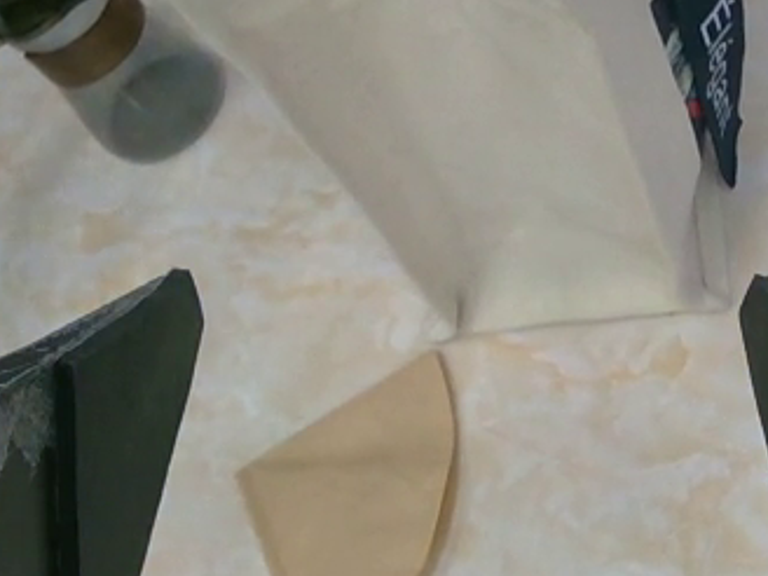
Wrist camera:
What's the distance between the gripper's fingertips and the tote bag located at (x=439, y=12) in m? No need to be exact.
about 0.18 m
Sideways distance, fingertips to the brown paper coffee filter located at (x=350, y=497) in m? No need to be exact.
left: 0.06 m
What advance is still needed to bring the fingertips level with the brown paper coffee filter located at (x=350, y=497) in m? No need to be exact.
about 0.08 m
